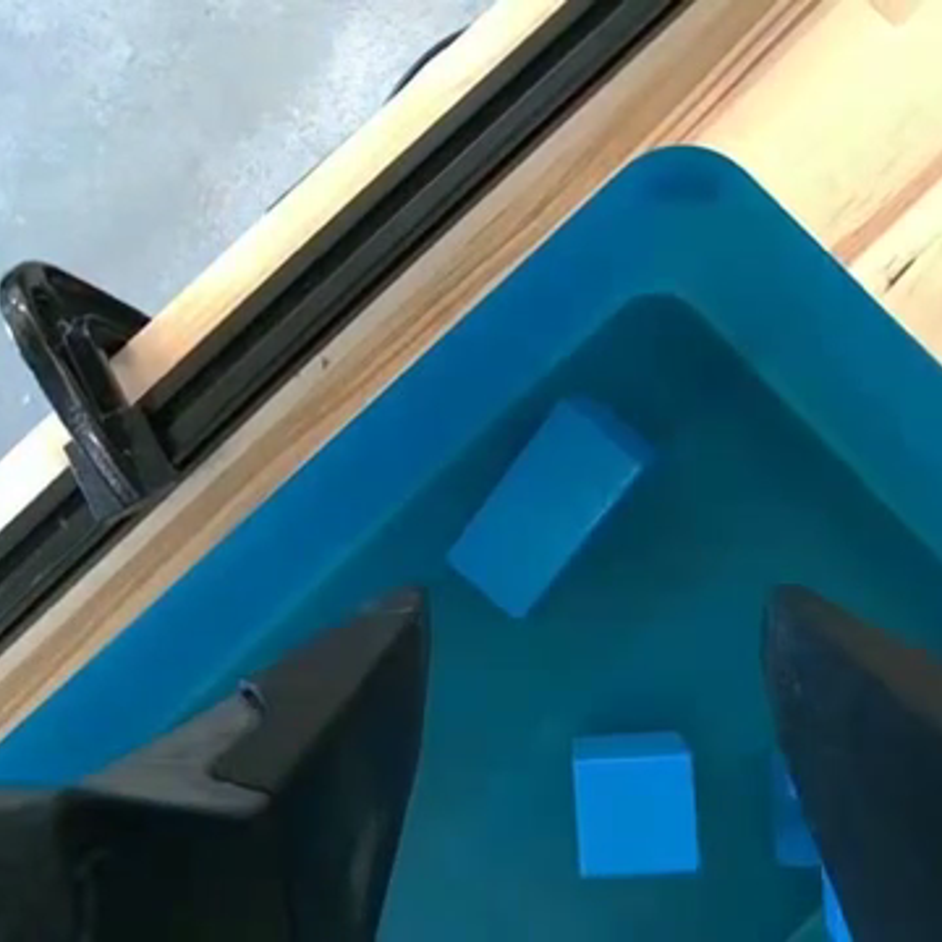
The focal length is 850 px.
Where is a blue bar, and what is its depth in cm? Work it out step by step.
Location: (548, 511)
Opposite edges: (505, 471), (590, 536)
Size in pixels = sqrt((590 - 505)**2 + (536 - 471)**2) = 107 px
Real size ~ 3.1 cm
Distance = focal length * real size / size in pixels = 850 * 3.1 / 107 = 24.6 cm
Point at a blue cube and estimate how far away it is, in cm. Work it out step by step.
Location: (634, 796)
Opposite edges: (574, 810), (694, 802)
Size in pixels = sqrt((694 - 574)**2 + (810 - 802)**2) = 120 px
Real size ~ 3.1 cm
Distance = focal length * real size / size in pixels = 850 * 3.1 / 120 = 22.0 cm
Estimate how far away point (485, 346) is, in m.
0.222
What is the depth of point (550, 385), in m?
0.261
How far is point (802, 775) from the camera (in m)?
0.096
